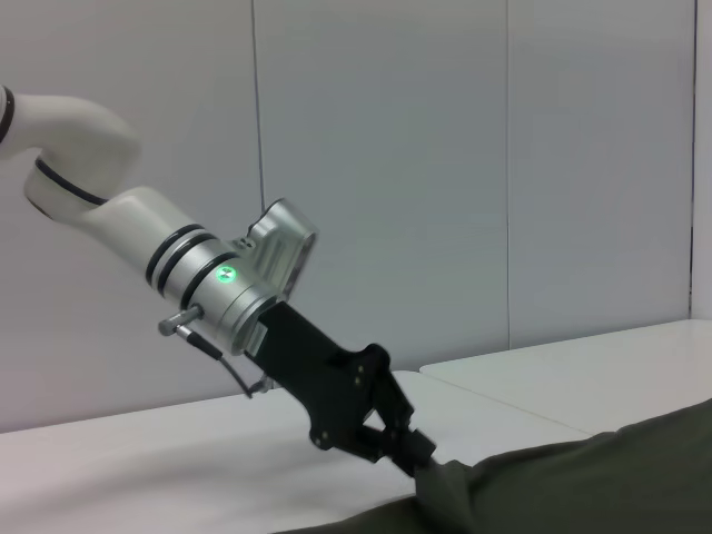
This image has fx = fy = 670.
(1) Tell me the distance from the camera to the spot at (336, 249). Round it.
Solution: 88 centimeters
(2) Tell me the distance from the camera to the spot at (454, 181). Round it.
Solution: 96 centimeters
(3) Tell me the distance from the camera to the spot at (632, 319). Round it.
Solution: 116 centimeters
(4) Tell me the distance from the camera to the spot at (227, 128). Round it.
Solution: 80 centimeters
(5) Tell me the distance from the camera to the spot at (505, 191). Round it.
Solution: 101 centimeters
